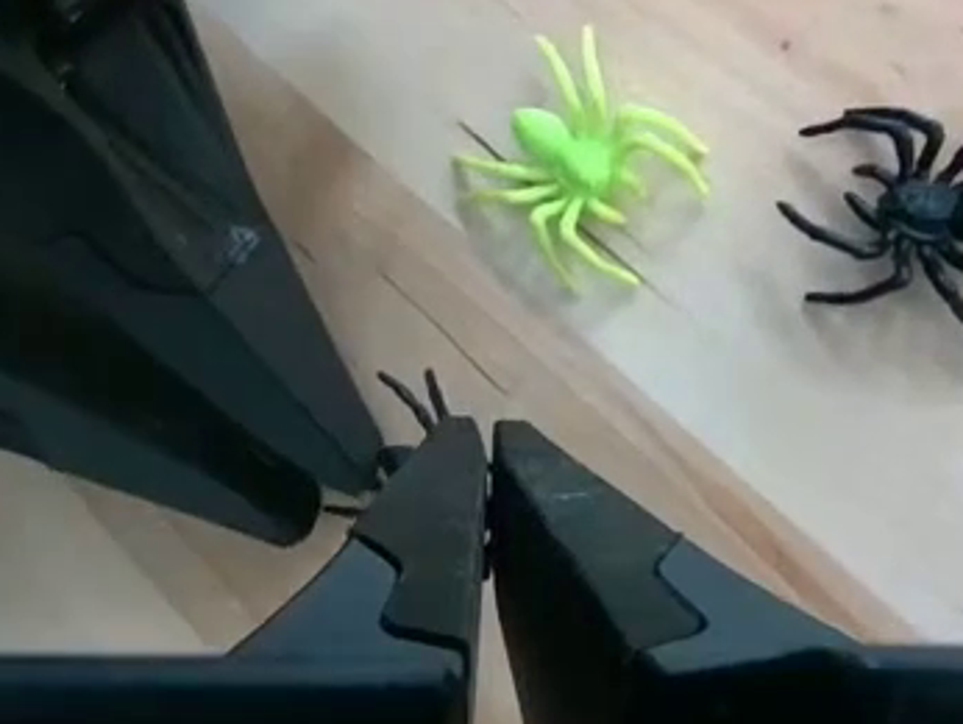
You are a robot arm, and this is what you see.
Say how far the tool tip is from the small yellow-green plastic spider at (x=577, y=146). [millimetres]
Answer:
About 43 millimetres
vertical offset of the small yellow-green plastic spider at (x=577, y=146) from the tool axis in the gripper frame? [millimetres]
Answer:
36 millimetres up
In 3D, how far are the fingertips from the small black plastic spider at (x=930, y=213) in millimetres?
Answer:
About 57 millimetres
